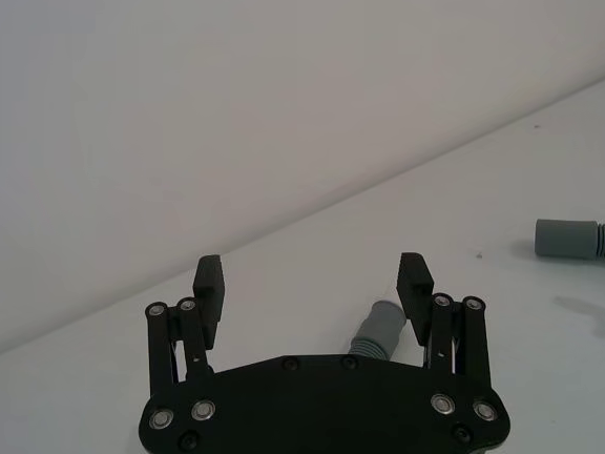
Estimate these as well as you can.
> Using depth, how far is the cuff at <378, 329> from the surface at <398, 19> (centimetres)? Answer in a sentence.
The segment joining the cuff at <378, 329> and the surface at <398, 19> has a length of 30.0 cm.
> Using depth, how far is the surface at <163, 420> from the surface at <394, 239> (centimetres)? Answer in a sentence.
The segment joining the surface at <163, 420> and the surface at <394, 239> has a length of 28.6 cm.
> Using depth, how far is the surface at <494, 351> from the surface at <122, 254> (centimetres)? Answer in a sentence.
The segment joining the surface at <494, 351> and the surface at <122, 254> has a length of 29.1 cm.
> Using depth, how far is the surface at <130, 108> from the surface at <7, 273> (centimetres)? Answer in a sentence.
The segment joining the surface at <130, 108> and the surface at <7, 273> has a length of 15.9 cm.
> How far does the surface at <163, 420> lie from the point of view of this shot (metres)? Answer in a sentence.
Measured from the camera, the surface at <163, 420> is 0.094 m away.
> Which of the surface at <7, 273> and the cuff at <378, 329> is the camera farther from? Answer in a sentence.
Comparing how far the surface at <7, 273> and the cuff at <378, 329> are from the camera, the farther is the surface at <7, 273>.
